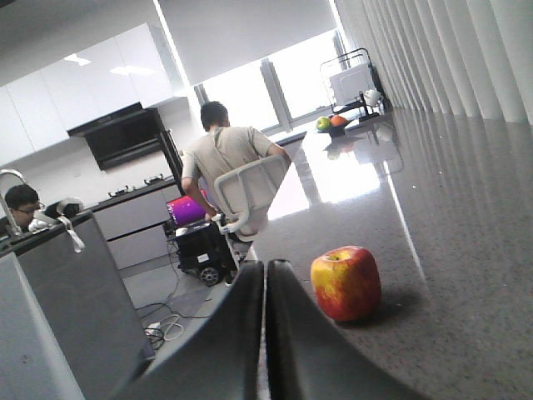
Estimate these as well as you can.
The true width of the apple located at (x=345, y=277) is 0.067 meters.
